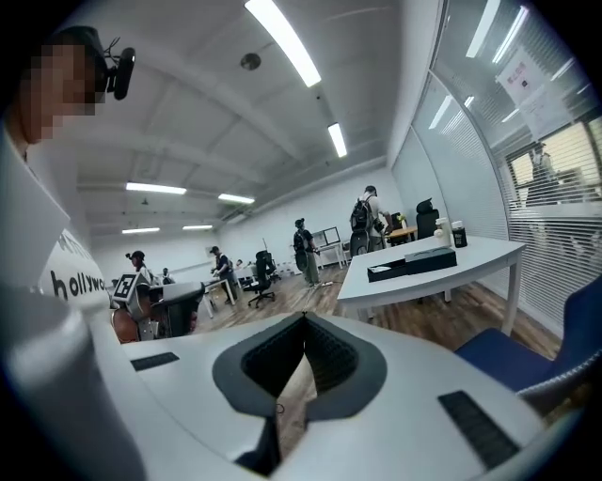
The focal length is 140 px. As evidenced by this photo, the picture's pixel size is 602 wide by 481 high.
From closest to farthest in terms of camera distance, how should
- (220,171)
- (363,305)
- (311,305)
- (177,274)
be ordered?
(363,305) → (311,305) → (220,171) → (177,274)

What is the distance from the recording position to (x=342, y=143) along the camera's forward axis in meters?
2.663

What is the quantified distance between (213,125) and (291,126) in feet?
5.607

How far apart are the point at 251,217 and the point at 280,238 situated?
1.675 m

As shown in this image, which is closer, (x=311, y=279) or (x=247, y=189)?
(x=311, y=279)

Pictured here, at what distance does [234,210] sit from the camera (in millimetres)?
5136

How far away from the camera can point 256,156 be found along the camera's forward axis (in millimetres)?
3460

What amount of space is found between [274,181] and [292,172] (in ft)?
2.384

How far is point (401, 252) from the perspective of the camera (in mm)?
1048

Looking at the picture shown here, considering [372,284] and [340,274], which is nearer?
[372,284]

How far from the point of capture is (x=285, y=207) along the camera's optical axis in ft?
16.830

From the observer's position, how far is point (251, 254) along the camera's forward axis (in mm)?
5754

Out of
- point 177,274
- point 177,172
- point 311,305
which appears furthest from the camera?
point 177,274

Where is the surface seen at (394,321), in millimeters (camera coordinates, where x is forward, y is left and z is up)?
(1193, -927, -826)

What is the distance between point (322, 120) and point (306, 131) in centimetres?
48.8

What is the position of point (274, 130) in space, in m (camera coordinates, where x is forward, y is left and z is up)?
(2.717, 0.666, 2.519)

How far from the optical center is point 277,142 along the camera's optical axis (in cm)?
312.5

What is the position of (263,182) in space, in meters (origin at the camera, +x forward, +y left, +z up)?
(4.649, 1.381, 2.029)

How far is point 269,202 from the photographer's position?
4.832 meters

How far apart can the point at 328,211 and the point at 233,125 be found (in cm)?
347.7

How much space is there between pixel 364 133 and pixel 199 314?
675.0 cm

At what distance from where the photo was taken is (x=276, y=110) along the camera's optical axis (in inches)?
89.01

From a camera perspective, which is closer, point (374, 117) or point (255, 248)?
point (374, 117)
